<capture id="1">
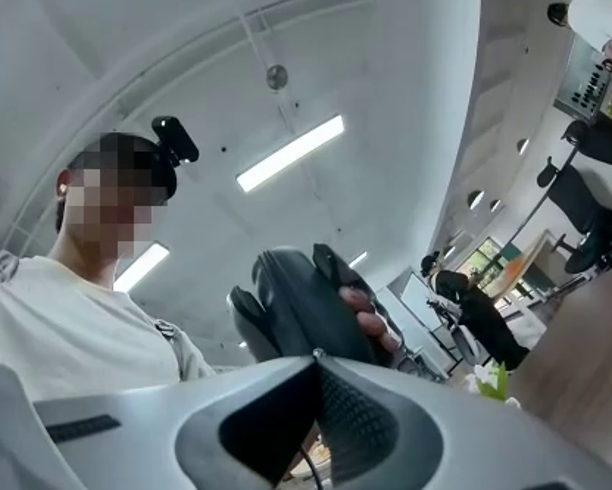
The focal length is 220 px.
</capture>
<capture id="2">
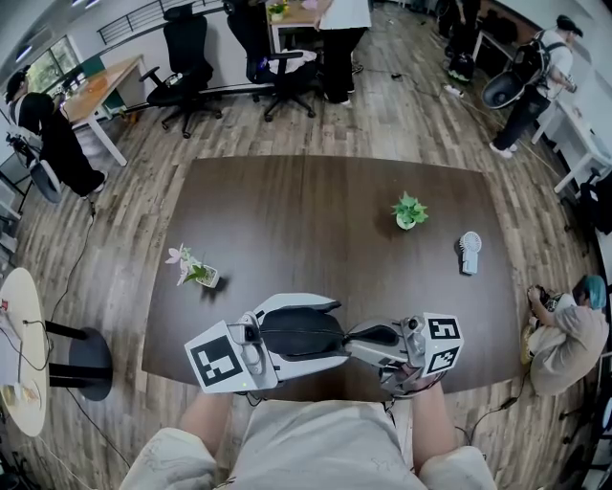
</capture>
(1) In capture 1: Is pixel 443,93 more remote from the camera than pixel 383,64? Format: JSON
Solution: {"answer": false}
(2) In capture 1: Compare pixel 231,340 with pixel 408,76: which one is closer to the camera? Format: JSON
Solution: {"answer": "pixel 408,76"}
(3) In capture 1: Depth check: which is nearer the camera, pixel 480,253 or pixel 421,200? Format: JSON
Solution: {"answer": "pixel 421,200"}
